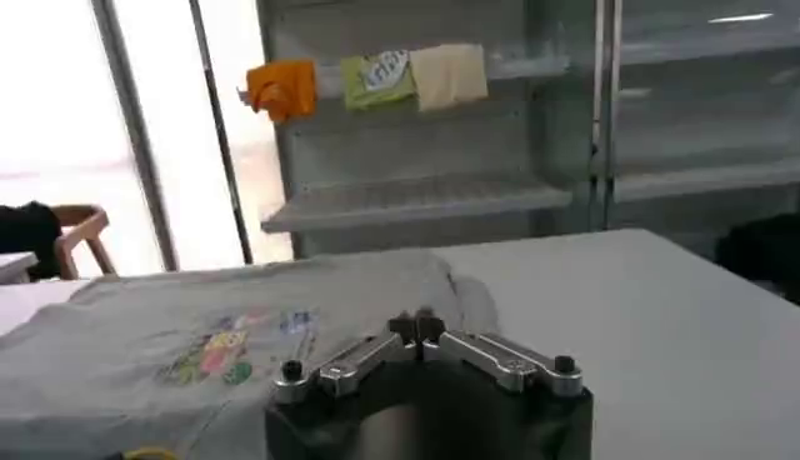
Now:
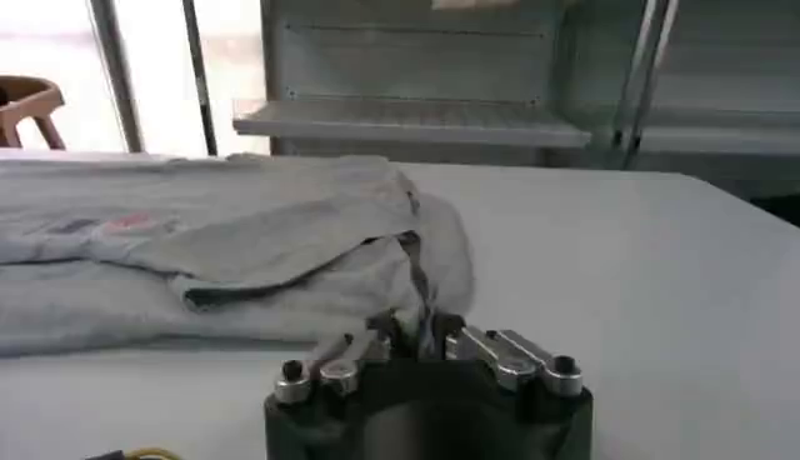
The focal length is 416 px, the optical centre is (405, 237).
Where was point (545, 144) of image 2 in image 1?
[533, 206]
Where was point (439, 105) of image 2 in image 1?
[436, 183]
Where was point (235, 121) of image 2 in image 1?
[263, 222]
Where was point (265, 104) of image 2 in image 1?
[284, 204]
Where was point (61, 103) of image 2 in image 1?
[106, 223]
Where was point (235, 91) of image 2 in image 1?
[259, 197]
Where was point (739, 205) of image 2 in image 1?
[677, 251]
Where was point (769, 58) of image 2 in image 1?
[716, 104]
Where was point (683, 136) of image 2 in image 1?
[652, 183]
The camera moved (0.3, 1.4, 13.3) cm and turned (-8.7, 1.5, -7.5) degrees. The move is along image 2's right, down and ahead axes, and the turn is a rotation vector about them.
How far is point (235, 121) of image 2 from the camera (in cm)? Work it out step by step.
Same point in image 1: (263, 222)
Lens distortion: small
Without the rotation = (263, 222) rotated by (8.7, -1.5, 7.5) degrees = (255, 138)
Parallax in x = 255 - 235 = 20 px
Pixels from centre = 255 - 405 = -150 px
Depth = (focal length * move right - pixels from centre * move ahead) / parallax = (416 * 0.3 - (-150) * 13.3) / 20 = (124.8 - (-1995)) / 20 = 2119.8 / 20 = 106.0 cm
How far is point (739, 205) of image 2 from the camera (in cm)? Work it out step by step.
Same point in image 1: (677, 251)
Lens distortion: small
Without the rotation = (677, 251) rotated by (8.7, -1.5, 7.5) degrees = (662, 222)
Parallax in x = 662 - 739 = -77 px
Pixels from centre = 662 - 405 = 257 px
Depth = (focal length * move right - pixels from centre * move ahead) / parallax = (416 * 0.3 - 257 * 13.3) / (-77) = (124.8 - 3418.1) / (-77) = -3293.3 / (-77) = 42.8 cm
